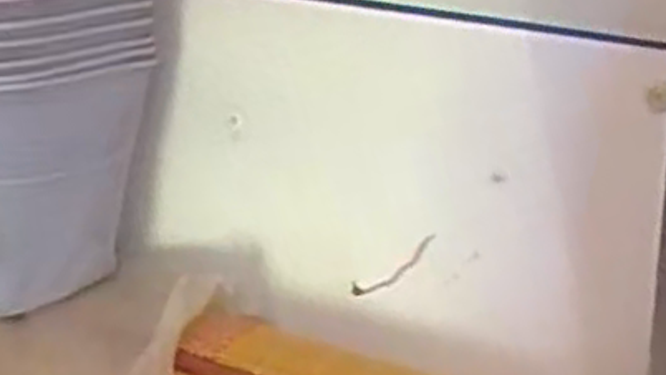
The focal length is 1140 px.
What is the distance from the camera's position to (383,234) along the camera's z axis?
3.584 feet

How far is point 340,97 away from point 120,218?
0.832ft

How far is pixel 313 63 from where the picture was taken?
1118mm

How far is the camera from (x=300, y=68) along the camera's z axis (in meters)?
1.122

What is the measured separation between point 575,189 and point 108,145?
437 millimetres

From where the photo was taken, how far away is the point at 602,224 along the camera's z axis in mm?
937

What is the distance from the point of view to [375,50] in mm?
1084

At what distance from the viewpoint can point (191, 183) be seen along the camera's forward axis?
115.8 centimetres

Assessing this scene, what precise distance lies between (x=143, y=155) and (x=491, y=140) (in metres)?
0.350

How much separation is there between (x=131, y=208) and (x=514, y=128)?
0.397 meters

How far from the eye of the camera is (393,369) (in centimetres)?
98.9

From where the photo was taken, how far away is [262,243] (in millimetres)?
1155

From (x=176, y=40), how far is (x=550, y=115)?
39.7cm

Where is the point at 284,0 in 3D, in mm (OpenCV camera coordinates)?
(-48, -184, 1126)

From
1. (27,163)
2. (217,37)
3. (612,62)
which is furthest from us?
(217,37)

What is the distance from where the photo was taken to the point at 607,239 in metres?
0.927

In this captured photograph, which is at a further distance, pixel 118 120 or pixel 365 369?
pixel 118 120

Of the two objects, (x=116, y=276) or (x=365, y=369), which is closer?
(x=365, y=369)

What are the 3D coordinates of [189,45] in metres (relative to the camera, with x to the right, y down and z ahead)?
(-0.147, -0.145, 1.162)

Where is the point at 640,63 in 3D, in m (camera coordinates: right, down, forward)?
(0.244, -0.098, 0.926)

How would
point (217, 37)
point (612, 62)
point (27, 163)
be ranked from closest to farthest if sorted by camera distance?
point (612, 62), point (27, 163), point (217, 37)

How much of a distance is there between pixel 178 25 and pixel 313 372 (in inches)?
15.41

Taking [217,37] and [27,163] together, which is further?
[217,37]
